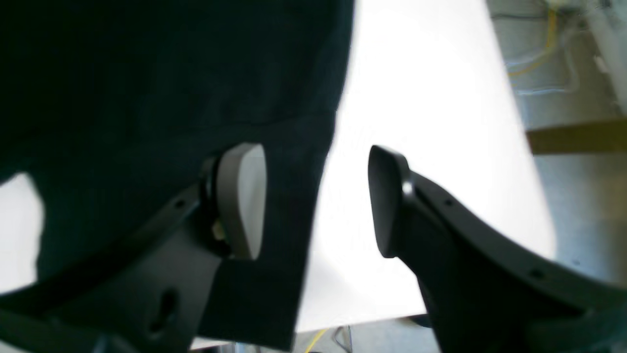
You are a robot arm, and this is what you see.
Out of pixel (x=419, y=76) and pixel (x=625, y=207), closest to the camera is pixel (x=419, y=76).
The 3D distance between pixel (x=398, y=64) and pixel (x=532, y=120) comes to 114.5 centimeters.
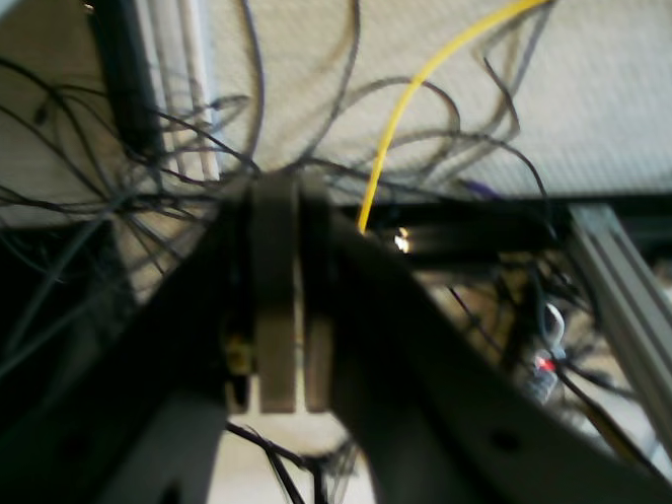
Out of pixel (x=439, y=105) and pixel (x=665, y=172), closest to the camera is pixel (x=439, y=105).
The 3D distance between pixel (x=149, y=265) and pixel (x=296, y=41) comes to 31.2 centimeters.
